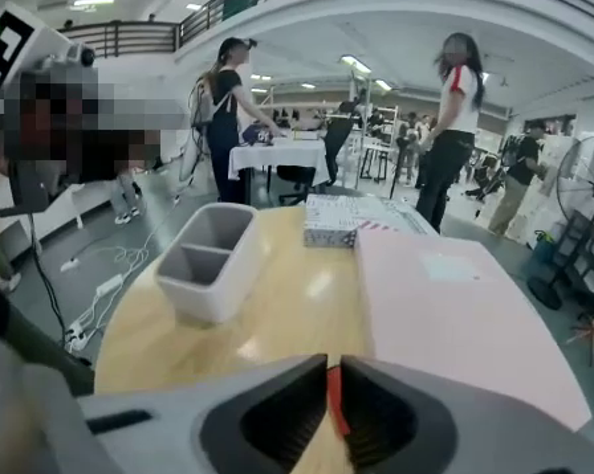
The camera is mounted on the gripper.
- the container at (x=206, y=270) depth value (cm): 25.2
- pixel (x=424, y=299) observed depth (cm): 18.0
- far object pixel (x=211, y=348) vs pixel (x=285, y=295): pixel (x=285, y=295)
- pixel (x=162, y=344) depth from viewpoint (cm): 19.1
- measured depth of pixel (x=324, y=265) (cm): 30.1
- depth at pixel (x=305, y=196) (cm): 217.8
